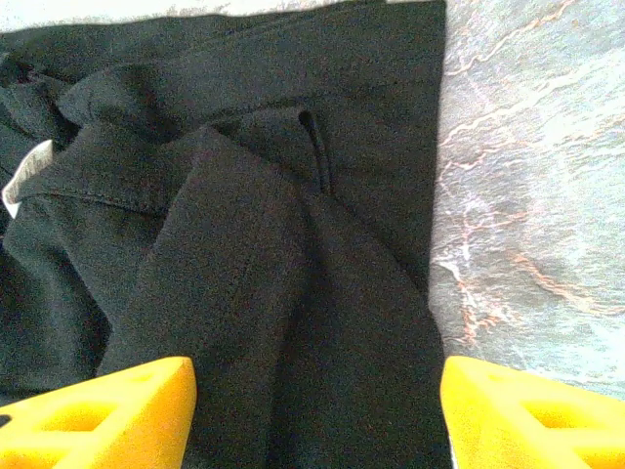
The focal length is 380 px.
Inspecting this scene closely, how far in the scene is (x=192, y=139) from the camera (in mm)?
131

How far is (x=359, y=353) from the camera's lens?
0.110 meters

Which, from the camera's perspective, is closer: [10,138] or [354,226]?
[354,226]

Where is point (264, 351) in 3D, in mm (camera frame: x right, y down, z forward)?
(-14, 31, 99)

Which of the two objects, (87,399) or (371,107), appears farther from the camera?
(371,107)

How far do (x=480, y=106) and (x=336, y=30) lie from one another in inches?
2.05

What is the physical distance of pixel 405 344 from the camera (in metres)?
0.114

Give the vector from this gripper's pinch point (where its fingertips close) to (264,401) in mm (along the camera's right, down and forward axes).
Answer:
(-14, 7, 2)

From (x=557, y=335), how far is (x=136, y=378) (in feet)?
0.369

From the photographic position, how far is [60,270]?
0.454ft

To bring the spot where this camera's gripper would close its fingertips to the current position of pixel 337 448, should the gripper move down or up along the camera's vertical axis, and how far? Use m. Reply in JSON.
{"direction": "down", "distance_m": 0.025}

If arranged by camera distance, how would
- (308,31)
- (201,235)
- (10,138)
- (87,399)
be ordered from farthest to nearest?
(10,138) > (308,31) > (201,235) > (87,399)

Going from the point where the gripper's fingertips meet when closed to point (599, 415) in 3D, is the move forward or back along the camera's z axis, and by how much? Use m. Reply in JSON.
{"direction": "back", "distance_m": 0.030}

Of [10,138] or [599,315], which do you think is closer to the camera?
[599,315]

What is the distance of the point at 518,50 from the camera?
0.349ft

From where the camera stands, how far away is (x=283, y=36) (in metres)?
0.130

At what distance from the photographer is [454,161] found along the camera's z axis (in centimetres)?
11.6

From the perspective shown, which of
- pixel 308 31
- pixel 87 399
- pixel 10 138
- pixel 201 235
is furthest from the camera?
pixel 10 138

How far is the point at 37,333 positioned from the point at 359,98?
0.494 feet

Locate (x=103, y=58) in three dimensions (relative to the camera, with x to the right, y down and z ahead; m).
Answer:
(-0.090, -0.073, 0.159)

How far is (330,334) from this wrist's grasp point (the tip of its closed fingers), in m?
0.019

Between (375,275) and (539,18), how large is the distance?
85 millimetres

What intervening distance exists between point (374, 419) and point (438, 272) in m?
0.048

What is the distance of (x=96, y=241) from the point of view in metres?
0.118

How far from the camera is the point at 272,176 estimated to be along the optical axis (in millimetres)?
117

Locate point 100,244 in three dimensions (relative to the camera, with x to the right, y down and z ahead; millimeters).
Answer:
(-67, 4, 118)

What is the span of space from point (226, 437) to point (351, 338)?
4.2 centimetres
